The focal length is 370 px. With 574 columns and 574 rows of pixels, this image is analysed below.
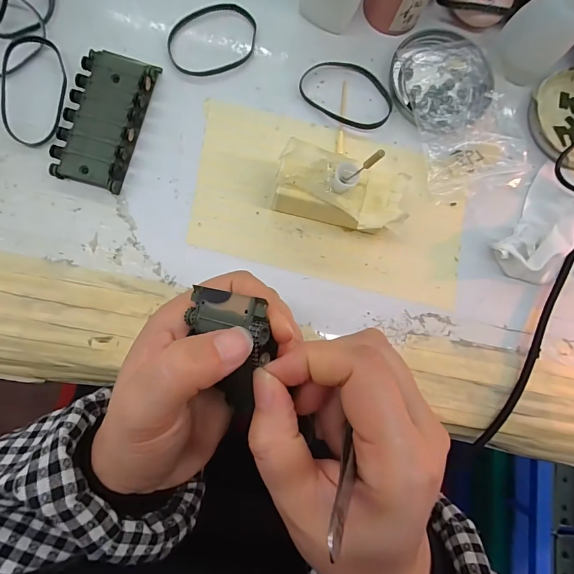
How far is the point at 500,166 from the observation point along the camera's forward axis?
28.0 cm

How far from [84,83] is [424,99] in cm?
23.8

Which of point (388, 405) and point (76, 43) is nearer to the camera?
point (388, 405)

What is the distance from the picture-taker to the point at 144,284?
24.8 centimetres

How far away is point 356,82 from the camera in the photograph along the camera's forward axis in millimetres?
282

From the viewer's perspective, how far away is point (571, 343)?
0.899 ft

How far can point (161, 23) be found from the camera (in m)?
0.271

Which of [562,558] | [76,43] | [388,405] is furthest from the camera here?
[562,558]

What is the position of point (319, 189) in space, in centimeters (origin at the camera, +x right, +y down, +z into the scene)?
(2.0, -6.1, 23.3)

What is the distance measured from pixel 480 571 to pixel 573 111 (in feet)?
1.084

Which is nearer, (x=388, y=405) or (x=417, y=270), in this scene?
(x=388, y=405)

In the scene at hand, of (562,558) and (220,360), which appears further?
(562,558)

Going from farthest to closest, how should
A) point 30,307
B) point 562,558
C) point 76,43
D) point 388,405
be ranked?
1. point 562,558
2. point 76,43
3. point 30,307
4. point 388,405

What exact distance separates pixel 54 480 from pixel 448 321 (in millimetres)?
246

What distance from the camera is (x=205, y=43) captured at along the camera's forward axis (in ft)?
0.898

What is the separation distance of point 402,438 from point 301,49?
0.906 feet

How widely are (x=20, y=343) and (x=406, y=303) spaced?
250 mm

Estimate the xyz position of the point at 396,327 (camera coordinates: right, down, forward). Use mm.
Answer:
(76, 28, 262)

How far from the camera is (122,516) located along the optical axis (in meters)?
0.175

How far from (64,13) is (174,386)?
0.282 m

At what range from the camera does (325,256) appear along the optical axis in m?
0.263

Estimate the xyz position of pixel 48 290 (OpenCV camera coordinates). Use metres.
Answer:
(-0.150, 0.002, 0.235)

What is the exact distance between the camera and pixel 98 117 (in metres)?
0.246
